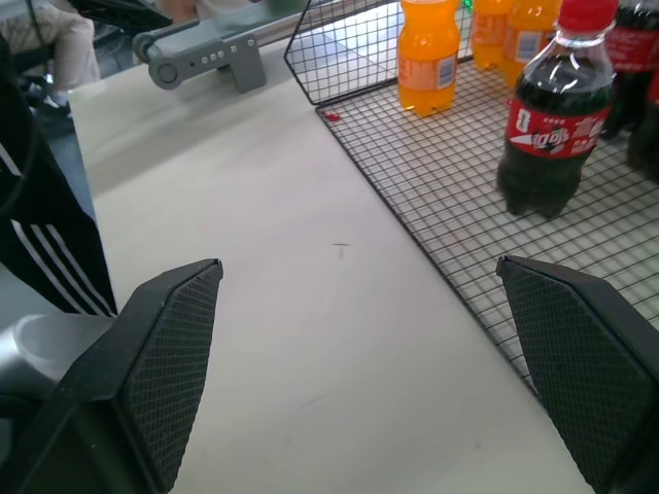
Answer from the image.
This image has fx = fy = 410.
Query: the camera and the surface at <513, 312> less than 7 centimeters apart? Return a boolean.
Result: false
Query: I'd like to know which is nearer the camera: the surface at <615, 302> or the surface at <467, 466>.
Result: surface at <615, 302>
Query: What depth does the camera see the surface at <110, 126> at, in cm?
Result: 54.5
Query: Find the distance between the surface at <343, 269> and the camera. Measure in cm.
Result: 32.5
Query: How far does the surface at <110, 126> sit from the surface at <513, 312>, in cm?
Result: 58.7
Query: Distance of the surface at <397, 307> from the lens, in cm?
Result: 29.5
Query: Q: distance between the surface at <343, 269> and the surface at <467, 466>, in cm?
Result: 16.0
